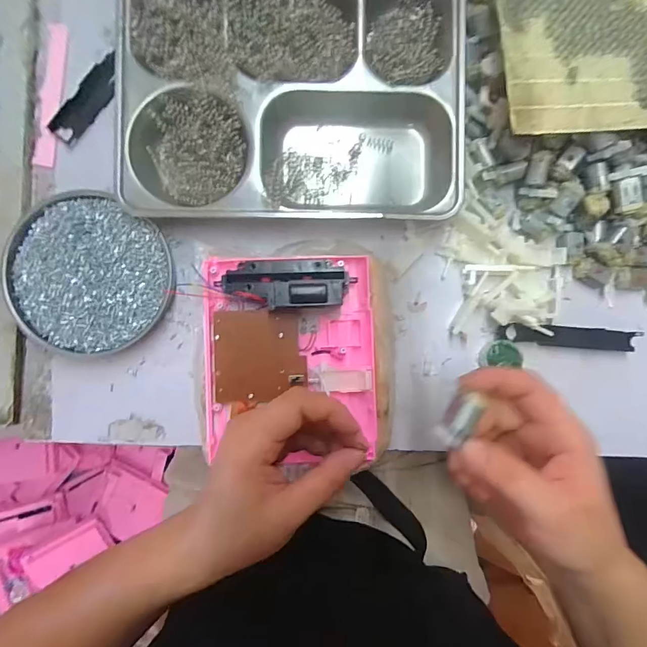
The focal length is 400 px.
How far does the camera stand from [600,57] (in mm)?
301

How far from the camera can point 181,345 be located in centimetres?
35.3

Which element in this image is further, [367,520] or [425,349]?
[367,520]

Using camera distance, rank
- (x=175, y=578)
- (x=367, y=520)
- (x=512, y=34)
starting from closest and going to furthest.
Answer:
(x=175, y=578) < (x=512, y=34) < (x=367, y=520)

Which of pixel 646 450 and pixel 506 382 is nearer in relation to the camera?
pixel 506 382

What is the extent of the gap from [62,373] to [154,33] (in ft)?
0.956

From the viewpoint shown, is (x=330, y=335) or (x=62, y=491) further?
(x=62, y=491)

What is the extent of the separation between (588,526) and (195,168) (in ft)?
1.202

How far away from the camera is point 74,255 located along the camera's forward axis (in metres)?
0.328

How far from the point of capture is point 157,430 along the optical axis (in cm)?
35.1

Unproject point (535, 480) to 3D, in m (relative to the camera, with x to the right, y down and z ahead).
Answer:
(0.116, 0.086, 0.217)

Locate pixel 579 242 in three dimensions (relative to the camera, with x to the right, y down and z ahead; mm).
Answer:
(225, -72, 350)

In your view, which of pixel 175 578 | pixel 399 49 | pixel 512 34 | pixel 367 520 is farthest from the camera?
pixel 367 520

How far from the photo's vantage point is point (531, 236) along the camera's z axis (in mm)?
352

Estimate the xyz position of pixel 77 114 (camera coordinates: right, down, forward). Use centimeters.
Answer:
(-21.5, -18.3, 34.7)

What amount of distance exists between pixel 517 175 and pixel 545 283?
0.099 meters

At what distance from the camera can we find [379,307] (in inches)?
12.70

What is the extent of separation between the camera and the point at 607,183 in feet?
1.074

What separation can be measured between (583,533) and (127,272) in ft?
1.185

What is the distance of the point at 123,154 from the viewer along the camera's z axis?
0.318 meters

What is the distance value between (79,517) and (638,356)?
3.196ft

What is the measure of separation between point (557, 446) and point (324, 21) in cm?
36.1

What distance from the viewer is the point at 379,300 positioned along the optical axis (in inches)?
12.75
